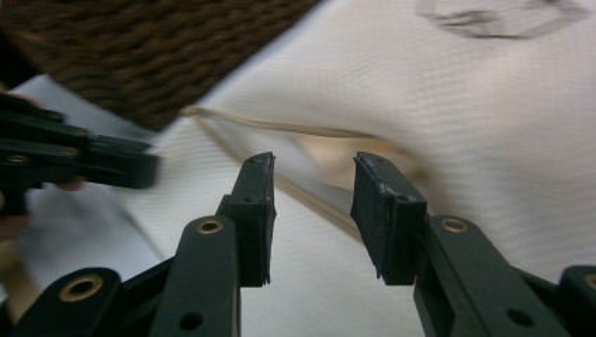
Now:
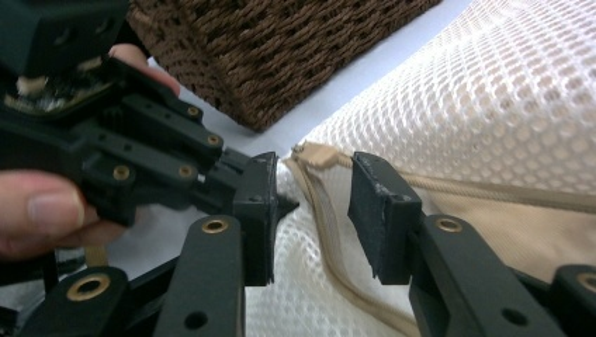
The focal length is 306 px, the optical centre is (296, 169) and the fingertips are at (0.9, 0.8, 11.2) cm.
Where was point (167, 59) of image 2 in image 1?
[64, 75]
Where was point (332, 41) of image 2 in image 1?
[212, 56]
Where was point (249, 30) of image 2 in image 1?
[141, 49]
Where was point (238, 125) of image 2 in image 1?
[138, 127]
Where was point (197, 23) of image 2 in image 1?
[93, 44]
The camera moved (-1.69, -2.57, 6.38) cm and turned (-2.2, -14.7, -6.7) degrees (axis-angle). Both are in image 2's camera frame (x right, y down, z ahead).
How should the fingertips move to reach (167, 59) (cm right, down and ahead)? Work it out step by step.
Match in image 1: (64, 75)
Lens distortion: small, but there's too little parallax to triangulate reliably
Estimated depth ≈ 28.5 cm
Right of the camera = (x - centre x) * depth / focal length = (167 - 296) * 28.5 / 306 = -12.0 cm
Down from the camera = (y - centre y) * depth / focal length = (59 - 169) * 28.5 / 306 = -10.2 cm
From the fingertips = (right, down, depth) - fingertips = (-12.0, -10.2, 28.5) - (0.9, 0.8, 11.2) = (-12.9, -11.0, 17.3) cm
Is that point where the fingertips would close? no
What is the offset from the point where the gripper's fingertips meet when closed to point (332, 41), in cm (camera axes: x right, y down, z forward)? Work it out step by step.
Match in image 1: (212, 56)
Lens distortion: small
Without the rotation = (212, 56) rotated by (2.2, 14.7, 6.7) degrees = (306, 42)
Parallax in x = 306 - 332 = -26 px
Pixels from centre = 306 - 296 = 10 px
Depth = (focal length * move right - pixels from centre * move ahead) / parallax = (306 * (-1.69) - 10 * 6.38) / (-26) = (-517.14 - 63.8) / (-26) = -580.94 / (-26) = 22.3 cm
Right of the camera = (x - centre x) * depth / focal length = (332 - 296) * 22.3 / 306 = 2.6 cm
Down from the camera = (y - centre y) * depth / focal length = (41 - 169) * 22.3 / 306 = -9.3 cm
From the fingertips = (right, down, depth) - fingertips = (2.6, -9.3, 22.3) - (0.9, 0.8, 11.2) = (1.7, -10.1, 11.1) cm
Is that point where the fingertips would close? no
